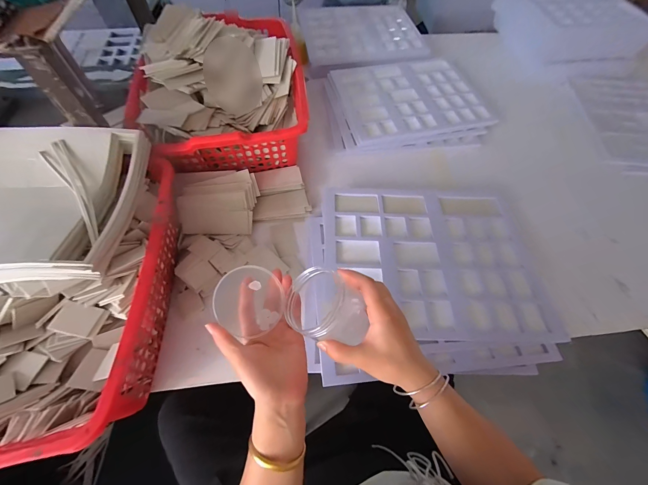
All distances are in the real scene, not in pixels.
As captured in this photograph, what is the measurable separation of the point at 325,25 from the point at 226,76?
22.92 inches

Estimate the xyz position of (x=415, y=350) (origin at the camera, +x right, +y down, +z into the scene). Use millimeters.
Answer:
(103, 122, 309)

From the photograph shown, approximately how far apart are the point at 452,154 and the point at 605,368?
3.795 feet

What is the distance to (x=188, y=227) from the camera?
595 millimetres

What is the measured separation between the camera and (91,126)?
1.616 feet

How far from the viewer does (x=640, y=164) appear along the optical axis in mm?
763

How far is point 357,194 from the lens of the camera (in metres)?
0.651

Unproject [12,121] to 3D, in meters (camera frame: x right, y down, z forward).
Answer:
(-0.807, -0.315, 0.710)

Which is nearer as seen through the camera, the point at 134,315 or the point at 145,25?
the point at 134,315

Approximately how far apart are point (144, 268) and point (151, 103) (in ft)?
1.421

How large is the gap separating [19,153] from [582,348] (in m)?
1.871

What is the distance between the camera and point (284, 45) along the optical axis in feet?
2.237

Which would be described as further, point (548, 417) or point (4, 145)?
point (548, 417)

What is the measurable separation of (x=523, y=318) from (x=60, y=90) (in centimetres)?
87.7

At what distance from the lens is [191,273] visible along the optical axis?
55.1 cm

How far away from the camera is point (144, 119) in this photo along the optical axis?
58.8 cm

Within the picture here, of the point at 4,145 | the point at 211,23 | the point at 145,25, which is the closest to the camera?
the point at 4,145

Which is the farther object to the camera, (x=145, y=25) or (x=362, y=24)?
(x=362, y=24)

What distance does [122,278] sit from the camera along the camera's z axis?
447mm

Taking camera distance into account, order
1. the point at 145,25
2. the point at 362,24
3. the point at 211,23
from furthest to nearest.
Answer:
the point at 362,24, the point at 145,25, the point at 211,23

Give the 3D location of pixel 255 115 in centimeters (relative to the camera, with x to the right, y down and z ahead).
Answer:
(-17.8, -32.8, 70.9)

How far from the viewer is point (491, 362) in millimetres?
492

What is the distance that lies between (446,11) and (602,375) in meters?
1.785
